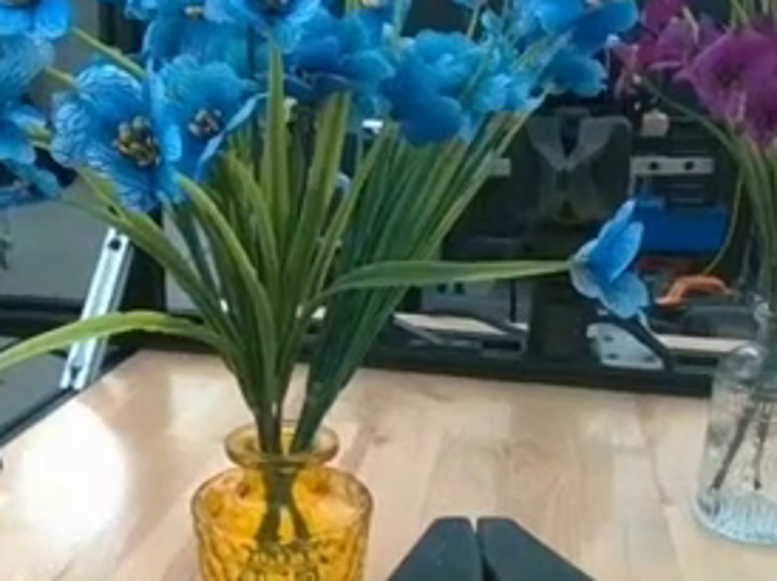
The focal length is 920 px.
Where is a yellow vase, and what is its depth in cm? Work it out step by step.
Position in the image: (282, 511)
Edges: (200, 558), (361, 564)
Size in pixels = sqrt((361 - 200)**2 + (564 - 558)**2) = 161 px
True size ~ 6.3 cm
Depth = focal length * true size / size in pixels = 920 * 6.3 / 161 = 36.0 cm
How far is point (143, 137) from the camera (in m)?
0.19
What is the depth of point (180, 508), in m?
0.52
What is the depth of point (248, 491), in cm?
35.7
